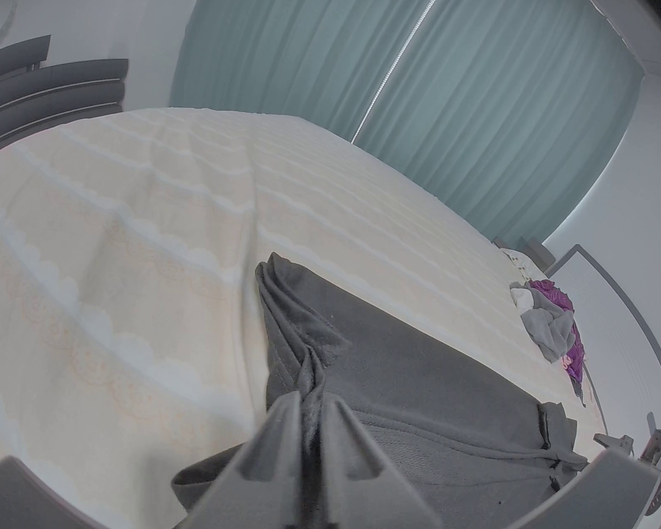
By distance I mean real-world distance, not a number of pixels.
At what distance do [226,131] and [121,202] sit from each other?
0.330 m

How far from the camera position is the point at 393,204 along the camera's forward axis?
1.626ft

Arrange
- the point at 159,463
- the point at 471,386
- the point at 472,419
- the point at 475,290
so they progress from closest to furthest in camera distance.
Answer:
the point at 159,463
the point at 472,419
the point at 471,386
the point at 475,290

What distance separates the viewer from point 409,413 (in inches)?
4.89

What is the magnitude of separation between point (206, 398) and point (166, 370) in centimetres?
2.5

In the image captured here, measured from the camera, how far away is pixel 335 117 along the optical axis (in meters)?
1.320

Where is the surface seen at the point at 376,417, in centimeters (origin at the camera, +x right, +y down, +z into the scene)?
(3.0, 9.2, 11.2)

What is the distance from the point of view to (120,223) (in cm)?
12.0

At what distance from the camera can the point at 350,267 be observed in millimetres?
222

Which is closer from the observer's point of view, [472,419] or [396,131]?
[472,419]

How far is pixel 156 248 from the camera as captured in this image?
0.126 meters

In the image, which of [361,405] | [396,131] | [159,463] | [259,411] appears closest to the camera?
[159,463]

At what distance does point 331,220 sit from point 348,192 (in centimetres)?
14.1

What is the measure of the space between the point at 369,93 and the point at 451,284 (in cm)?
142.3

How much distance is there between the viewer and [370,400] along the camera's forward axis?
12.0cm

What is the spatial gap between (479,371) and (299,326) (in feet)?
0.691

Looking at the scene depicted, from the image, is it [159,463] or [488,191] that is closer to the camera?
[159,463]

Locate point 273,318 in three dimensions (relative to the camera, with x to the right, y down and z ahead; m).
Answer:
(-0.034, 0.033, 0.125)

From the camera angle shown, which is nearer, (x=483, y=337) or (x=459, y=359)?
(x=459, y=359)

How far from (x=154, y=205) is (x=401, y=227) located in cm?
37.7

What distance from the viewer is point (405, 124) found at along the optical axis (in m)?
1.256

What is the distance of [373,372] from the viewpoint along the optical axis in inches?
5.38

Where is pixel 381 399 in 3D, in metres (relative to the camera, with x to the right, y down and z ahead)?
(0.035, 0.087, 0.124)
